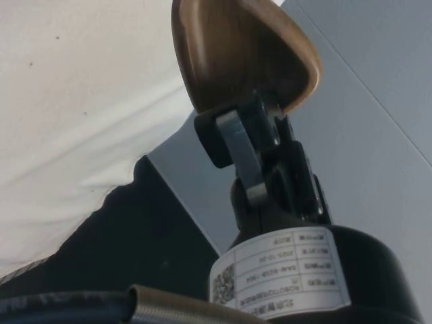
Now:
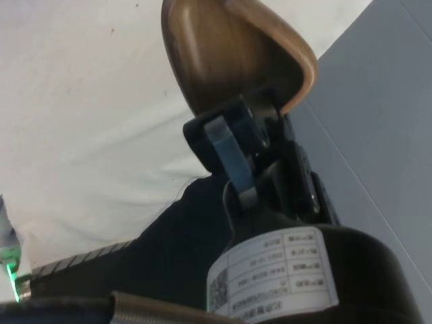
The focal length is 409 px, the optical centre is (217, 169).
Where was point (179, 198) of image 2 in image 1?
[100, 207]
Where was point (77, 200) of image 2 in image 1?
out of view
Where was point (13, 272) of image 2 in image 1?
out of view
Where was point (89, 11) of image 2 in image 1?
[6, 48]
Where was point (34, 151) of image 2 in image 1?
out of view
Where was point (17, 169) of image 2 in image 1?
out of view
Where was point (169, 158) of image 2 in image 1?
[89, 173]
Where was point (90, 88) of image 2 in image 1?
[6, 120]
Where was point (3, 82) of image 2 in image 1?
out of view
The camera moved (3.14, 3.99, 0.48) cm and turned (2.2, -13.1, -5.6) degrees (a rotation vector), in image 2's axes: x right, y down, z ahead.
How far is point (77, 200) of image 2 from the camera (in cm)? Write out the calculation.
Same point in image 1: out of view, so can't triangulate
Depth by eye ≈ 69.3 cm
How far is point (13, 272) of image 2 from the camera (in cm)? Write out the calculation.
Same point in image 1: out of view, so can't triangulate
Depth by eye ≈ 72.8 cm
